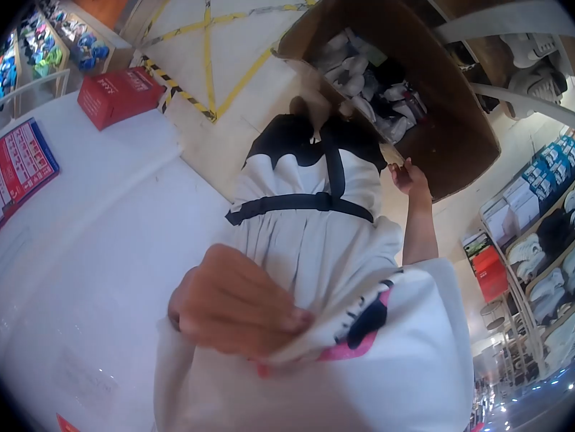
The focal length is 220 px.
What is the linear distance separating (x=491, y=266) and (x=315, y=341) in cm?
159.9

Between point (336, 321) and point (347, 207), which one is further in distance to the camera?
point (347, 207)

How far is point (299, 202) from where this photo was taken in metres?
0.334

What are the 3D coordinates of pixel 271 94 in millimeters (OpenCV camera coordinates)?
(-97, -678, 1104)

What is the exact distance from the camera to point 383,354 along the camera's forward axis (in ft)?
0.469

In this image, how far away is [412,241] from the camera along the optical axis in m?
0.393

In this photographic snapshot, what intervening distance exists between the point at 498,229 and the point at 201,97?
204.6 cm

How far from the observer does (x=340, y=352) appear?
14.4 cm

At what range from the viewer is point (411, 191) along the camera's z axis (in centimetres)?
45.4

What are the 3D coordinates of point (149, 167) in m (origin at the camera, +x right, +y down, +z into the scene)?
(-0.830, -0.284, 1.110)

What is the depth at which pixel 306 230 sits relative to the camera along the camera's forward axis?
0.280 m

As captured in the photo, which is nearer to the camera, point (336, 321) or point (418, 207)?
point (336, 321)

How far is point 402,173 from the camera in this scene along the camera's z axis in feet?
1.816

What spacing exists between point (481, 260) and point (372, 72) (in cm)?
135.3

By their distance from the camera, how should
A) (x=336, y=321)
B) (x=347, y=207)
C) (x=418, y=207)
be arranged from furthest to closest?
(x=418, y=207) > (x=347, y=207) > (x=336, y=321)

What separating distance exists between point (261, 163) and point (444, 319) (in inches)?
14.06

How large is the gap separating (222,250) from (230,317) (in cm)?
5.3

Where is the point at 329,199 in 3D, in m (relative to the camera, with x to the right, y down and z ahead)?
(0.064, -0.025, 0.332)

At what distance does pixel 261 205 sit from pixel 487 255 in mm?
1540

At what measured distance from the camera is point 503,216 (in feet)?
2.937

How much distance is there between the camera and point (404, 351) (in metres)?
0.144

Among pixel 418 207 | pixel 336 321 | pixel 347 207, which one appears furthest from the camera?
pixel 418 207
